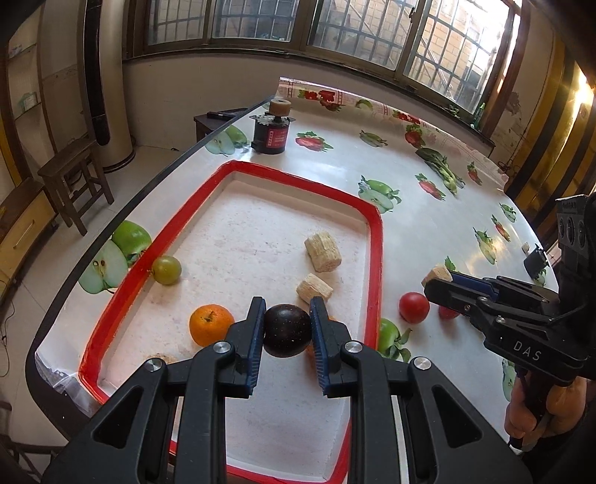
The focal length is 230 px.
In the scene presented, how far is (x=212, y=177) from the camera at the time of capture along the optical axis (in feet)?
0.84

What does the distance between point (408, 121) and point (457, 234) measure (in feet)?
1.29

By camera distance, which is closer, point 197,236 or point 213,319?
point 213,319

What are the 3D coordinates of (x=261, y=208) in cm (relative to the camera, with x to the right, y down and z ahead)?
(-3.0, -4.3, 27.3)

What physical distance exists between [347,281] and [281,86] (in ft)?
1.62

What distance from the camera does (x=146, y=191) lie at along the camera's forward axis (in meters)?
0.25

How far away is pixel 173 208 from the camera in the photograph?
0.796 feet

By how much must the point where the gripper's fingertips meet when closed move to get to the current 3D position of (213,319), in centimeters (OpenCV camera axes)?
(-5.2, 1.9, 2.0)

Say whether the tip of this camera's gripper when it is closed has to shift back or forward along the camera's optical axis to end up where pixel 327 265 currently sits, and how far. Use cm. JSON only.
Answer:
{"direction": "forward", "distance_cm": 9.0}

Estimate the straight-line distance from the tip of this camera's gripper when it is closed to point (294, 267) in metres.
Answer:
0.10

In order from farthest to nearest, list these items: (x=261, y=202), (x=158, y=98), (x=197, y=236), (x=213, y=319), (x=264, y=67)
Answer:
(x=158, y=98) > (x=264, y=67) > (x=261, y=202) > (x=197, y=236) > (x=213, y=319)

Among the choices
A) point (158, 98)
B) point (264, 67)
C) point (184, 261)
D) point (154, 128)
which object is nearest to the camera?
point (184, 261)

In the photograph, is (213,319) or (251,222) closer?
(213,319)

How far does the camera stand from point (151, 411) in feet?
0.14

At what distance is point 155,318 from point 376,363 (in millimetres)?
178

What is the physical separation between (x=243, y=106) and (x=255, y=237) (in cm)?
142.4

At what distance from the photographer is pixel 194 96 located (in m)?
1.28

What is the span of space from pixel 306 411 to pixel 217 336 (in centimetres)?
9.0

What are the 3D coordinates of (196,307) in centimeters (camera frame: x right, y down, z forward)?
(-7.8, 5.5, 18.4)

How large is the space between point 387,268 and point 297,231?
0.377 feet

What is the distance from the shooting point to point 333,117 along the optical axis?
54.9 cm

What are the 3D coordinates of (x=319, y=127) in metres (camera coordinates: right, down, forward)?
(0.077, -0.275, 0.489)

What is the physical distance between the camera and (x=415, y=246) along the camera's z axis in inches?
11.26

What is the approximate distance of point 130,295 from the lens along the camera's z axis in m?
0.16

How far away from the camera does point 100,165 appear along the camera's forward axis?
1.00 metres

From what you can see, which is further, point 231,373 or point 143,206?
point 143,206

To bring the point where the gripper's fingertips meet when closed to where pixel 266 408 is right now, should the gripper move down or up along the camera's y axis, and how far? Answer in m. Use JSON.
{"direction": "down", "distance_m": 0.088}
